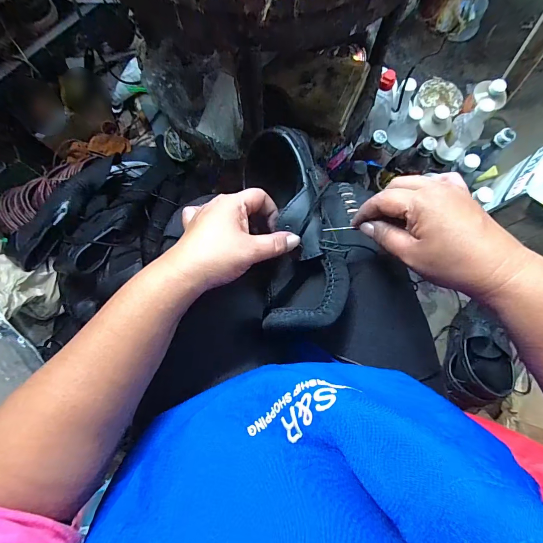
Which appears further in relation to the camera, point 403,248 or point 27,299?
point 27,299

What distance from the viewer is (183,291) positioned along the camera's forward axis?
0.832 ft

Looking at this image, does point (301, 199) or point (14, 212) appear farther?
point (14, 212)

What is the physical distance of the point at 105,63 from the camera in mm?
766

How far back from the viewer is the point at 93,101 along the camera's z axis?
77.9 centimetres

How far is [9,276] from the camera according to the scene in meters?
0.653

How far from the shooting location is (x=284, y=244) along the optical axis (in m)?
0.303

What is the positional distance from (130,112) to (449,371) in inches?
37.93

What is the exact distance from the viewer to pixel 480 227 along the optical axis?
0.240 m

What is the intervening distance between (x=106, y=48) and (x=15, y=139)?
292 millimetres

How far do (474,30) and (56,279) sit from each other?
121.8 cm

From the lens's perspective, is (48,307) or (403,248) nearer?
(403,248)

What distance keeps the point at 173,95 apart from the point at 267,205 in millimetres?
315

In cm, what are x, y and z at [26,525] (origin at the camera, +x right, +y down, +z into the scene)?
(-14.9, 15.4, 19.9)

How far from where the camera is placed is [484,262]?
232mm

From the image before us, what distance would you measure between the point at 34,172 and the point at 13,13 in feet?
1.060

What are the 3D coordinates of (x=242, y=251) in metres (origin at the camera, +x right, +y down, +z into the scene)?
(-0.024, -0.016, 0.271)

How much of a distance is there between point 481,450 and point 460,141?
77.6 cm

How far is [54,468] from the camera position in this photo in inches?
8.32

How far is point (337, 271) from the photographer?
1.037 ft

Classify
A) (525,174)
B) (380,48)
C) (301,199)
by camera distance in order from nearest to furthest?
(301,199) < (380,48) < (525,174)

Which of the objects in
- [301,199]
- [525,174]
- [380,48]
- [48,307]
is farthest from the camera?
[48,307]

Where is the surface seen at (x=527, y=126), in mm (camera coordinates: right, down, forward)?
(640, -364, 824)
